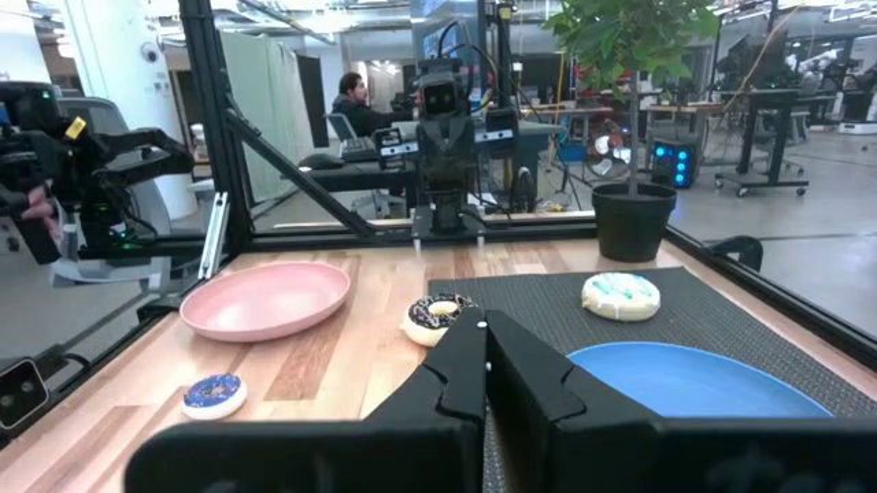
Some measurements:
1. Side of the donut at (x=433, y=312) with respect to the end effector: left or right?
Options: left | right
left
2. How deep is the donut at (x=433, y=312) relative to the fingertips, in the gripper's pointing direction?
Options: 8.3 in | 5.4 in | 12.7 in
12.7 in
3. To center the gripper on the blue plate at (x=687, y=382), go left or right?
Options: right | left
right
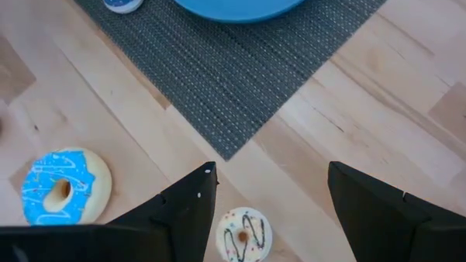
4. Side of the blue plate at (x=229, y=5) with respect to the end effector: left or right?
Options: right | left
left
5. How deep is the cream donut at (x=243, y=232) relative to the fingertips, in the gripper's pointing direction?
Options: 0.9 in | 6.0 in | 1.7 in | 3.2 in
3.2 in
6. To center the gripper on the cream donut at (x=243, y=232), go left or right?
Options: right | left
left
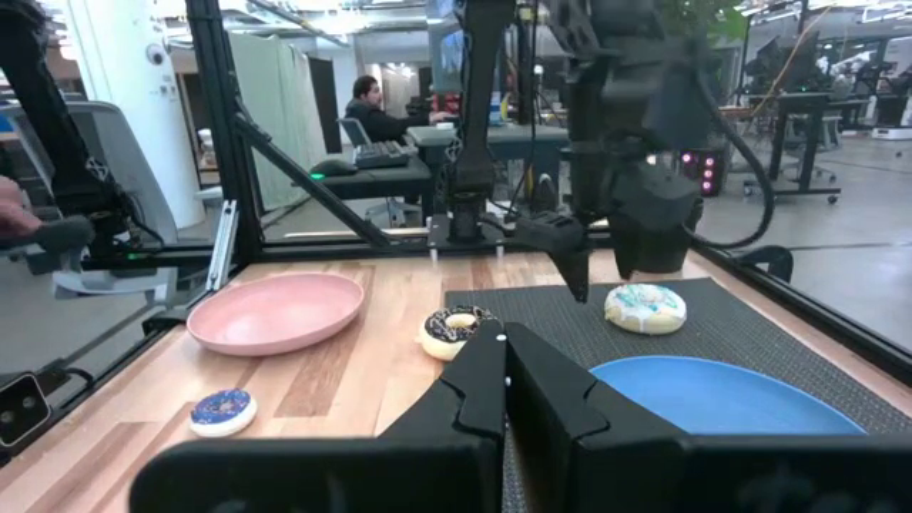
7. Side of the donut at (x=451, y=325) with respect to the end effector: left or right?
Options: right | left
left
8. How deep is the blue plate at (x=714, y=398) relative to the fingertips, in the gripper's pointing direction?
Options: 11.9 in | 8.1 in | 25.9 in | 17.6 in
8.1 in
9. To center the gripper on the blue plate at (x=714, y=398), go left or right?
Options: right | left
right
